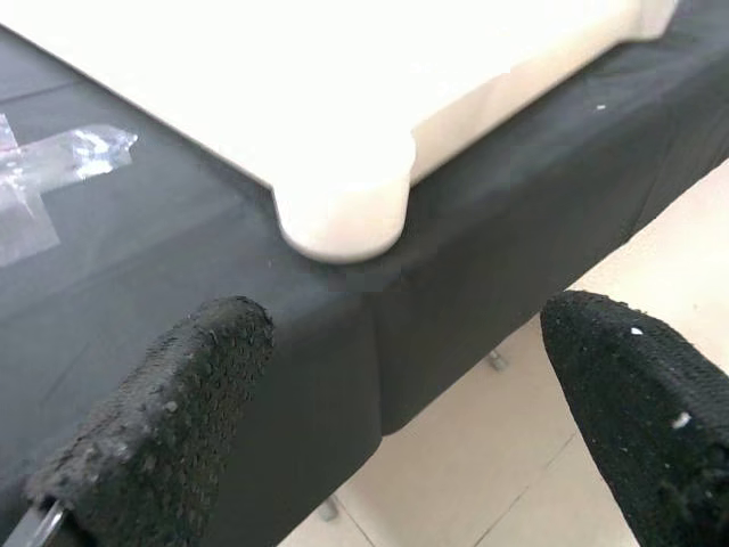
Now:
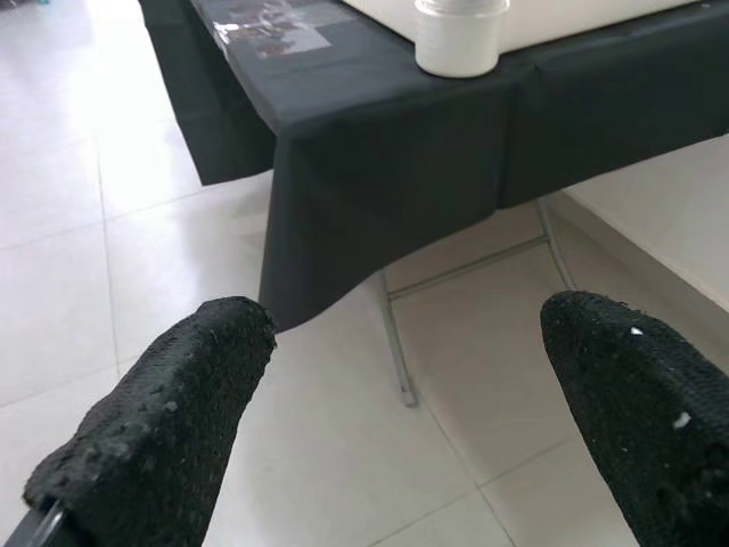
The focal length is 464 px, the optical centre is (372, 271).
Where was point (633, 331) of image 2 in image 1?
on the gripper
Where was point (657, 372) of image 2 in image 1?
on the gripper
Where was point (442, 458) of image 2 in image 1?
out of view
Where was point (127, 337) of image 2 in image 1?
out of view
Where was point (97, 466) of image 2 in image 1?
on the gripper
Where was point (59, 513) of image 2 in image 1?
on the gripper
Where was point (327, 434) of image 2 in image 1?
out of view
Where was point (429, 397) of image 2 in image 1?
[346, 498]
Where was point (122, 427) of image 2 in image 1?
on the gripper
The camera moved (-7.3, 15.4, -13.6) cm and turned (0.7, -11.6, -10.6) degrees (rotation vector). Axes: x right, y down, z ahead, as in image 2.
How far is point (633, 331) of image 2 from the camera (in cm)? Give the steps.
In image 1: it moves with the camera, so can't triangulate
Estimated depth: about 7.5 cm
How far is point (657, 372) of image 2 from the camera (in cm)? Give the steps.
In image 1: it moves with the camera, so can't triangulate
Estimated depth: about 6.7 cm
